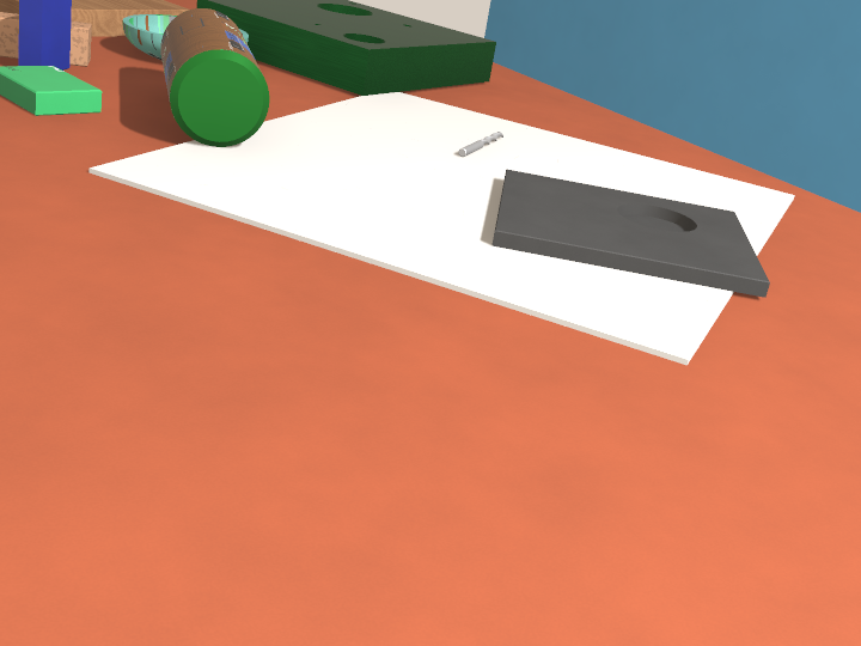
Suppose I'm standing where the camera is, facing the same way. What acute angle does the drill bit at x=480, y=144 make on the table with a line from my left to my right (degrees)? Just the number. 67
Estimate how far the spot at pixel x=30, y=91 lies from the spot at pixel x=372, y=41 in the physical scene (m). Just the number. 0.286
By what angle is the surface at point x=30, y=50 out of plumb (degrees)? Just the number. 0
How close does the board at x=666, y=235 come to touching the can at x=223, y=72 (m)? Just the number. 0.135
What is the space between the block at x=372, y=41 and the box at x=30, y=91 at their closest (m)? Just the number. 0.193
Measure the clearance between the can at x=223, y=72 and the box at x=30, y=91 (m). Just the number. 0.037
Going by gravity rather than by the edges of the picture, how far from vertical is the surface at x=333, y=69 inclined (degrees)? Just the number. 0
